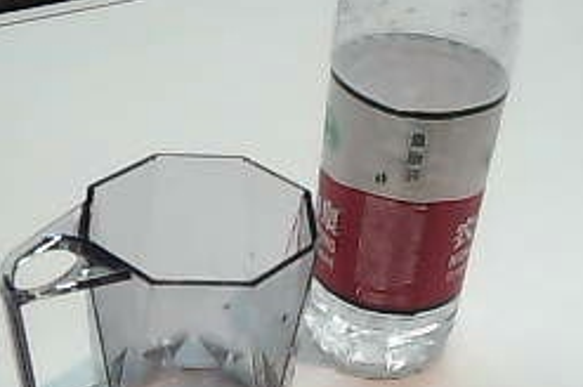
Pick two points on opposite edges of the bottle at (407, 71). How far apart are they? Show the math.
Actual size ≈ 6.2 cm
Edges: (330, 60), (506, 85)
Size in pixels = sqrt((506 - 330)^2 + (85 - 60)^2) = 178 px
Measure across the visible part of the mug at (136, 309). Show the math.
Actual size ≈ 9.9 cm
Edges: (0, 283), (294, 339)
Size in pixels = sqrt((294 - 0)^2 + (339 - 283)^2) = 299 px
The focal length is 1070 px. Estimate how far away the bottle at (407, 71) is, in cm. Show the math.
Depth = focal length * actual size / size in pixels = 1070 * 6.2 / 178 = 37.3 cm
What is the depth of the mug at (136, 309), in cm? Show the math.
Depth = focal length * actual size / size in pixels = 1070 * 9.9 / 299 = 35.4 cm
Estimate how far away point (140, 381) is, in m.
0.359
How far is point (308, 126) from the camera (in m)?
0.609
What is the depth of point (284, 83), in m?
0.651
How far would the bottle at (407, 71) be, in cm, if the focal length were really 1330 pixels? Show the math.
Depth = focal length * actual size / size in pixels = 1330 * 6.2 / 178 = 46.3 cm
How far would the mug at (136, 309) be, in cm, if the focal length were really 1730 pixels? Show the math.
Depth = focal length * actual size / size in pixels = 1730 * 9.9 / 299 = 57.3 cm
